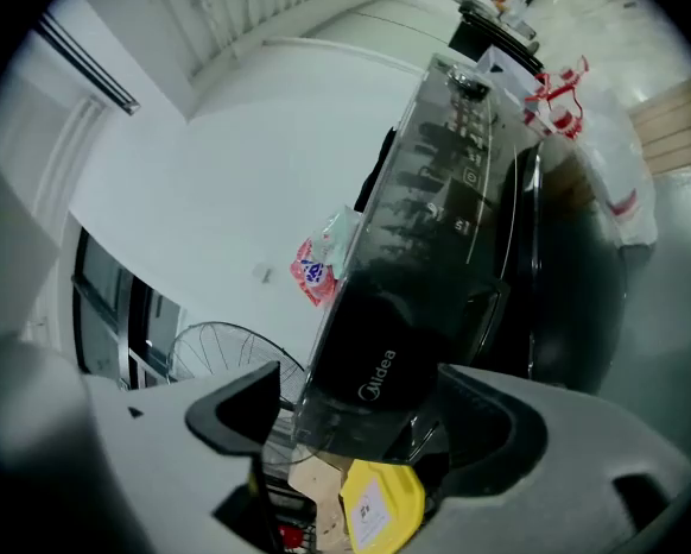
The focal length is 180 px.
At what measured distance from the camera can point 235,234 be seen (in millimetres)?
945

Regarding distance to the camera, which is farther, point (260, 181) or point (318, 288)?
point (260, 181)

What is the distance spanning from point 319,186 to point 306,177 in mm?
96

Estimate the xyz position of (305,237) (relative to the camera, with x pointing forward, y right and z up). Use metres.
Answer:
(0.958, -0.218, 0.217)

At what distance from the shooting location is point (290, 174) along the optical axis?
0.95 m

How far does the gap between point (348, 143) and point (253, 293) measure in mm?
1043

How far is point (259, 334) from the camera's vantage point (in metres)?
0.86

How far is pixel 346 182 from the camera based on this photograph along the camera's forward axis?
3.133ft

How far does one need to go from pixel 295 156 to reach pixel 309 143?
12.3 cm

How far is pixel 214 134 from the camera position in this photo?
36.69 inches

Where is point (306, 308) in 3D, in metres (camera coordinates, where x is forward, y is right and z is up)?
(0.954, -0.210, -0.170)

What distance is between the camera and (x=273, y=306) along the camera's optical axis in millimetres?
947

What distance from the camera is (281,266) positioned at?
953 millimetres

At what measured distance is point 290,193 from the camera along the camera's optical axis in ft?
3.12

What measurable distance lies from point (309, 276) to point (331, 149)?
92.4 centimetres

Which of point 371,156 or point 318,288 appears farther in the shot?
point 371,156

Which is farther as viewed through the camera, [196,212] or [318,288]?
[196,212]

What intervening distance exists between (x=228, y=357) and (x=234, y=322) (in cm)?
19.7

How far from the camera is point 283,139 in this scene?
0.94 metres

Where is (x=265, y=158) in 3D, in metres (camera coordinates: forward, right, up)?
(0.943, -0.499, 0.723)

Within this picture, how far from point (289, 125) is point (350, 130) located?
15.91 inches
